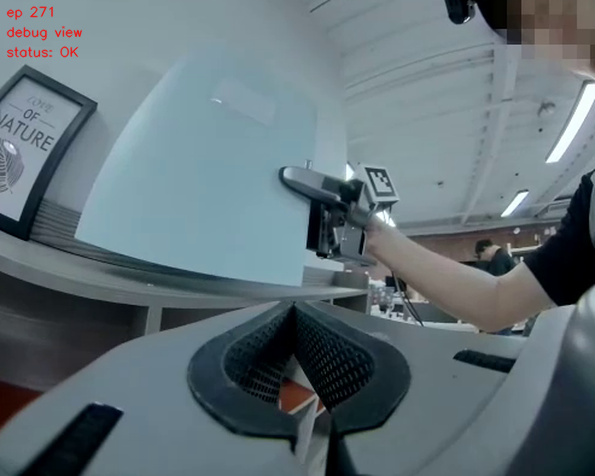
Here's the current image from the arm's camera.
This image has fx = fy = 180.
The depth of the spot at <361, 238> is 25 cm.
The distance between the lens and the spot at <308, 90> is 57 cm.
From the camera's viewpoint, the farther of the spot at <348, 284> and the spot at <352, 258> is the spot at <348, 284>.
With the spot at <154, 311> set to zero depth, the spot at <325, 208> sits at 14 cm.
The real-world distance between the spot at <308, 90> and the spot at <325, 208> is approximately 60 cm.
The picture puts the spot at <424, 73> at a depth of 98 cm.
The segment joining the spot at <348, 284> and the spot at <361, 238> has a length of 39 cm.
